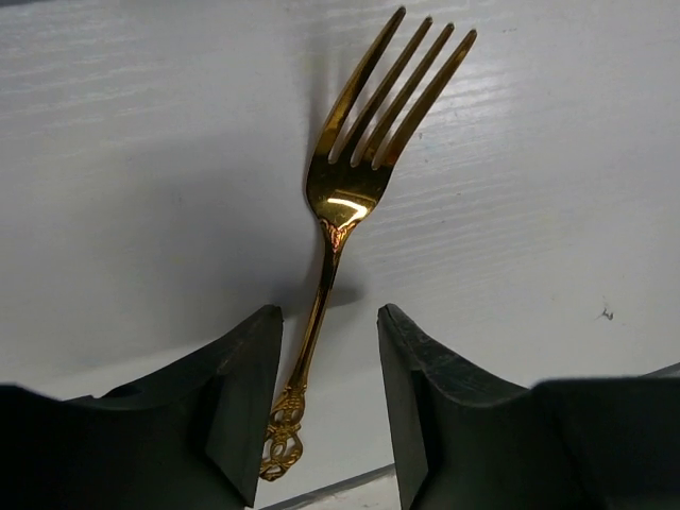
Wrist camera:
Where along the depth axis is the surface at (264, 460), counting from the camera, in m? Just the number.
0.19
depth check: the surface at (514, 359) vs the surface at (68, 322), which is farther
surface at (514, 359)
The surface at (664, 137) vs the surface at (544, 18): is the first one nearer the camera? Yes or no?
No.
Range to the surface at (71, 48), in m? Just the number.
0.09
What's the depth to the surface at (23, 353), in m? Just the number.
0.13
